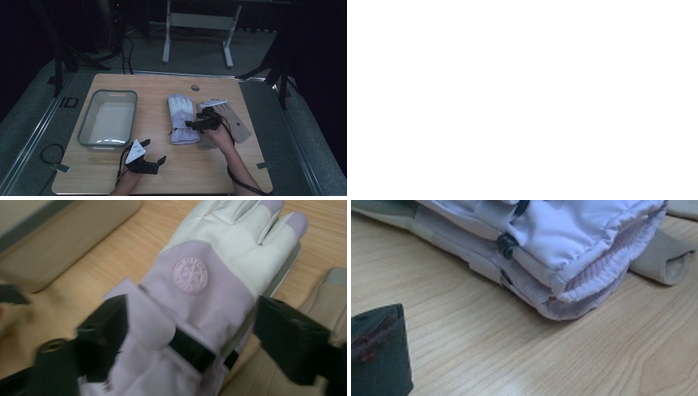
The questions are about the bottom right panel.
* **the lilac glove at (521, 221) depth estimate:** 18.0 centimeters
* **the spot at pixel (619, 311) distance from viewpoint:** 21.9 centimeters
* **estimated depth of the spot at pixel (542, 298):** 18.5 centimeters
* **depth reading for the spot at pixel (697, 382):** 17.3 centimeters
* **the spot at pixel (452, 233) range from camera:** 23.0 centimeters
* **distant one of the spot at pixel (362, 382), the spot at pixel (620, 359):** The spot at pixel (620, 359)
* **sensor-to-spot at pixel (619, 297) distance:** 23.2 centimeters
